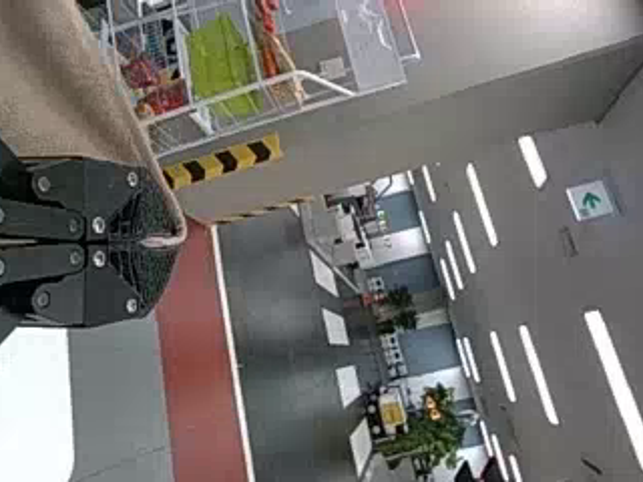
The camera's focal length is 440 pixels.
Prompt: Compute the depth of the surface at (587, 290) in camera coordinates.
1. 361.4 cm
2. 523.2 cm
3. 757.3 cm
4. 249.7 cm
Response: 1

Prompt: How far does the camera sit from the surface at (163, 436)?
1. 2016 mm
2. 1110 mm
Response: 1

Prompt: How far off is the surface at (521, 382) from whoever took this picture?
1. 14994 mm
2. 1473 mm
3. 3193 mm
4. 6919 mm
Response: 4

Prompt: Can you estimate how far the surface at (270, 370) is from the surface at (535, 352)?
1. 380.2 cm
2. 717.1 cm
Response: 1

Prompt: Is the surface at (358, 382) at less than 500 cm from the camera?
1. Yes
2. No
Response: 2

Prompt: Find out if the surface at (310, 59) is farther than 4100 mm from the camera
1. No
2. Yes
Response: 1

